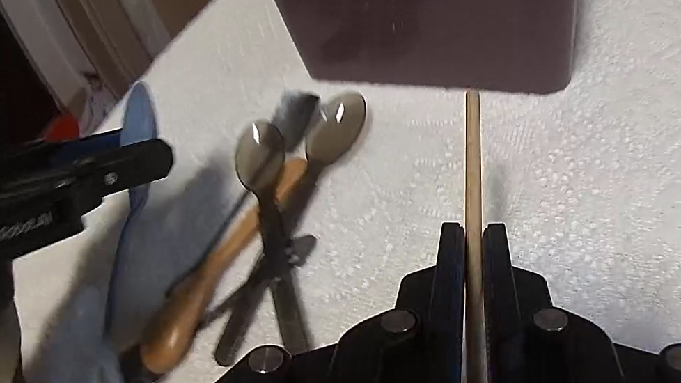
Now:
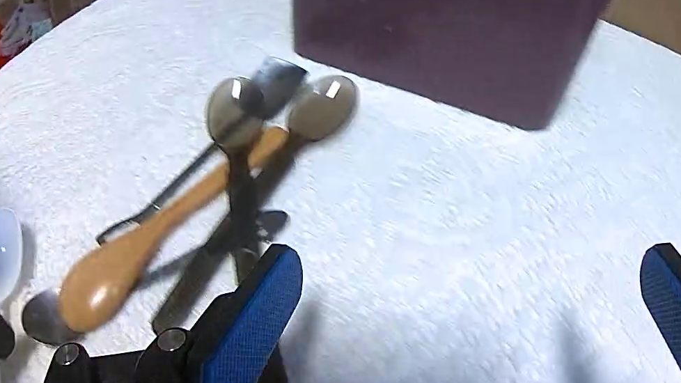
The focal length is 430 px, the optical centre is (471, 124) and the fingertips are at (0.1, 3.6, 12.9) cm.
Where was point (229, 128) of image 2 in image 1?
[257, 170]
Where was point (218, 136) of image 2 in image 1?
[249, 180]
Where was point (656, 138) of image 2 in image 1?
out of view
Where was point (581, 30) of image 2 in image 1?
out of view
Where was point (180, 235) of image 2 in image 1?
[229, 275]
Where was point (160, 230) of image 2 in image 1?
[213, 274]
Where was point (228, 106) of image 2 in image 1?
[254, 150]
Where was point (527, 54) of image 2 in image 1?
[516, 20]
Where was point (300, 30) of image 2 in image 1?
[309, 57]
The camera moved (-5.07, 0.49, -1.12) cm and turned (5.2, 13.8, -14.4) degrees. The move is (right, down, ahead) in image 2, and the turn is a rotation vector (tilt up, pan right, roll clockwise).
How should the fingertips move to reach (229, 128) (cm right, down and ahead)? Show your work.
Match in image 1: (257, 170)
Lens distortion: large, but it mostly cancels out here
With the camera's turn undone = (257, 170) rotated by (-5.2, -13.8, 14.4) degrees = (93, 141)
Parallax in x = 93 - 229 = -136 px
Pixels from centre = 93 - 471 = -378 px
Depth = (focal length × move right - pixels from centre × move ahead) / parallax = (430 × (-5.07) - (-378) × (-1.12)) / (-136) = (-2180.1 - 423.36) / (-136) = -2603.46 / (-136) = 19.1 cm
Right of the camera ≈ -12.1 cm
Down from the camera ≈ 0.2 cm
From the fingertips = (right, down, depth) - fingertips = (-12.1, 0.2, 19.1) - (0.1, 3.6, 12.9) = (-12.2, -3.4, 6.2) cm
Between the fingers? no
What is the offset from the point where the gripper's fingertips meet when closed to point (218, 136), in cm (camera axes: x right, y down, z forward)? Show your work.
Match in image 1: (249, 180)
Lens distortion: large, but it mostly cancels out here
With the camera's turn undone = (249, 180) rotated by (-5.2, -13.8, 14.4) degrees = (79, 151)
Parallax in x = 79 - 218 = -139 px
Pixels from centre = 79 - 471 = -392 px
Depth = (focal length × move right - pixels from centre × move ahead) / parallax = (430 × (-5.07) - (-392) × (-1.12)) / (-139) = (-2180.1 - 439.04) / (-139) = -2619.14 / (-139) = 18.8 cm
Right of the camera ≈ -12.6 cm
Down from the camera ≈ 0.6 cm
From the fingertips = (right, down, depth) - fingertips = (-12.6, 0.6, 18.8) - (0.1, 3.6, 12.9) = (-12.7, -3.0, 5.9) cm
Between the fingers? no
